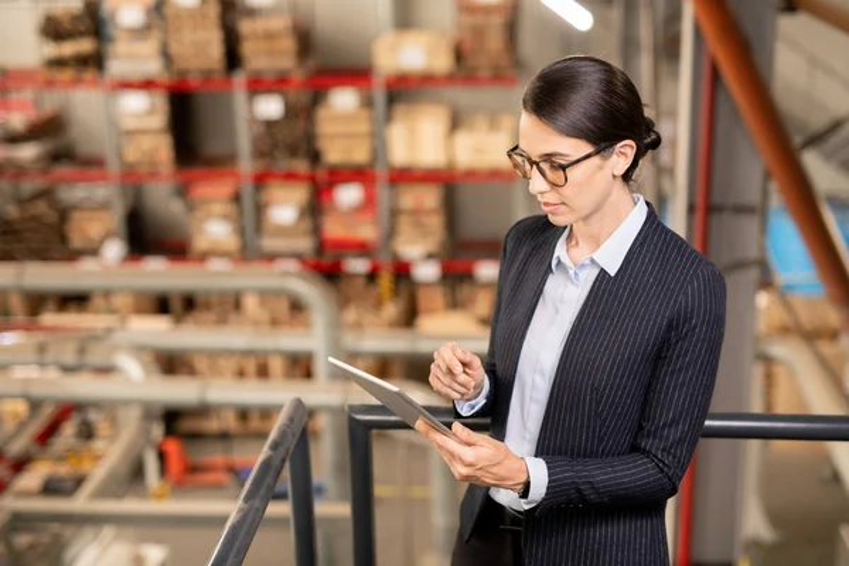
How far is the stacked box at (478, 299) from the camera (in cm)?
700.4
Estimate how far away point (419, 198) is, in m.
6.789
